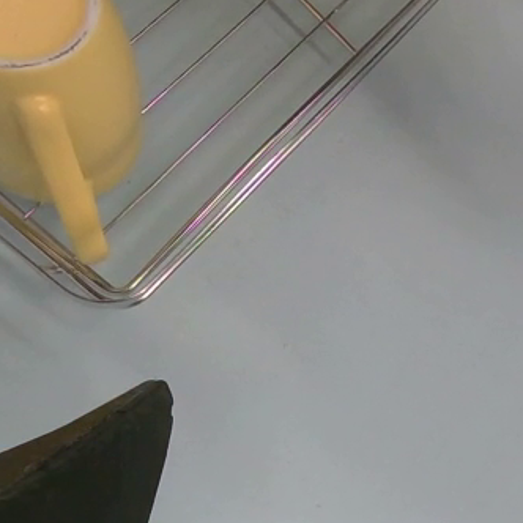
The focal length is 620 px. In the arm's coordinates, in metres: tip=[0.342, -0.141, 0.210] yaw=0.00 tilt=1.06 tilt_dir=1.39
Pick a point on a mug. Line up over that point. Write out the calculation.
Mug: pixel (22, 43)
Going straight down, the gripper lands at: (240, 406)
Error right in the image ≈ -0.092 m
Error up in the image ≈ 0.119 m
Image right, in the arm's axes = (cos(yaw), sin(yaw)) = (cos(0.00), sin(0.00)) = (1.000, 0.000)
Image up, in the arm's axes = (-sin(yaw), cos(yaw)) = (0.000, 1.000)
Move = error right × image right + error up × image up = -0.092 × (1.000, 0.000) + 0.119 × (0.000, 1.000) = (-0.092, 0.119) m
New position = tip + move = (0.342, -0.141) + (-0.092, 0.119) = (0.250, -0.022) m
Distance to move = √((-0.092)² + 0.119²) = 0.150 m
Lined up already (within 0.02 m)? 0.150 ≥ 0.02, so no
